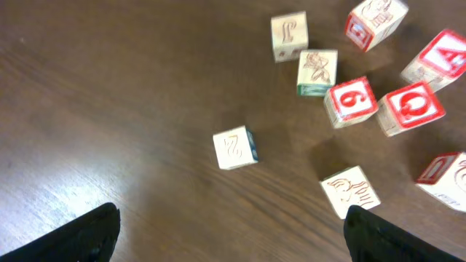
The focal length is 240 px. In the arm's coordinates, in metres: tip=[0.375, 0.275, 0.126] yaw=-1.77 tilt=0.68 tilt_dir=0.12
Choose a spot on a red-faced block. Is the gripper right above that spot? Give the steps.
Red-faced block: pixel (410, 105)
Going straight down, the gripper lands at: (267, 196)
Gap right in the picture ≈ 0.114 m
Gap up in the picture ≈ 0.071 m
Picture right, in the arm's axes = (cos(yaw), sin(yaw)) = (cos(-1.77), sin(-1.77)) = (-0.198, -0.980)
Picture up, in the arm's axes = (-sin(yaw), cos(yaw)) = (0.980, -0.198)
Move = gap right · picture right + gap up · picture up = 0.114 · (-0.198, -0.980) + 0.071 · (0.980, -0.198) = (0.047, -0.126) m
New position = tip + move = (0.375, 0.275) + (0.047, -0.126) = (0.422, 0.149) m
Distance to move = √(0.047² + (-0.126)²) = 0.134 m
Lined up (within 0.02 m)? 0.134 ≥ 0.02, so no
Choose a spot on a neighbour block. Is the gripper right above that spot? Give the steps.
Neighbour block: pixel (435, 68)
Going straight down, the gripper lands at: (267, 196)
Gap right in the picture ≈ 0.137 m
Gap up in the picture ≈ 0.101 m
Picture right, in the arm's axes = (cos(yaw), sin(yaw)) = (cos(-1.77), sin(-1.77)) = (-0.198, -0.980)
Picture up, in the arm's axes = (-sin(yaw), cos(yaw)) = (0.980, -0.198)
Move = gap right · picture right + gap up · picture up = 0.137 · (-0.198, -0.980) + 0.101 · (0.980, -0.198) = (0.072, -0.154) m
New position = tip + move = (0.375, 0.275) + (0.072, -0.154) = (0.447, 0.121) m
Distance to move = √(0.072² + (-0.154)²) = 0.170 m
Lined up (within 0.02 m)? 0.170 ≥ 0.02, so no
